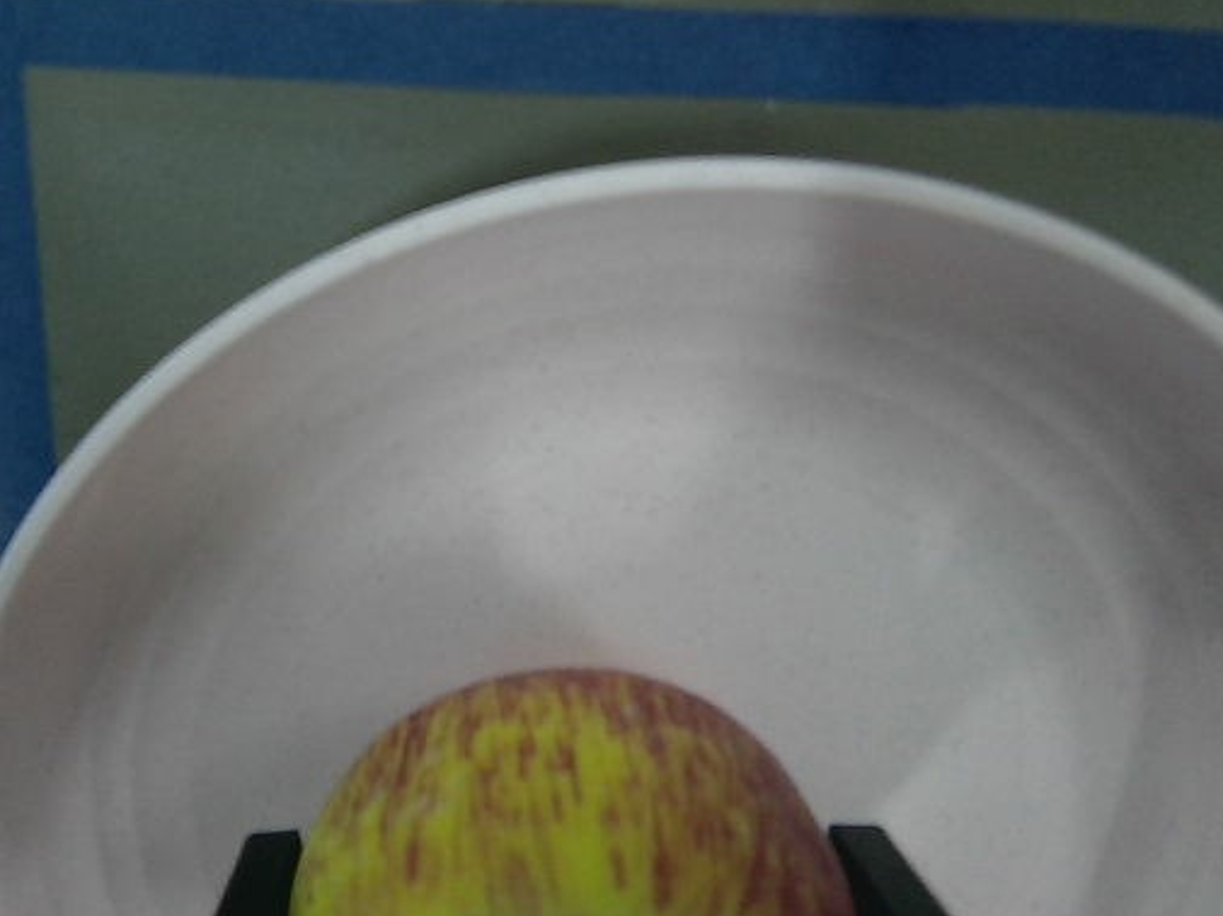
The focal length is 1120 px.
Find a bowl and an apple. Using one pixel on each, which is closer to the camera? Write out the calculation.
Bowl: pixel (856, 454), depth ≈ 15.3 cm
Apple: pixel (565, 861), depth ≈ 12.1 cm
Comparison: 12.1 < 15.3
Closer: apple
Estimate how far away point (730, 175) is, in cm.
12.4
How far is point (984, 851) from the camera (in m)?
0.176
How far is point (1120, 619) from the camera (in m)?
0.157
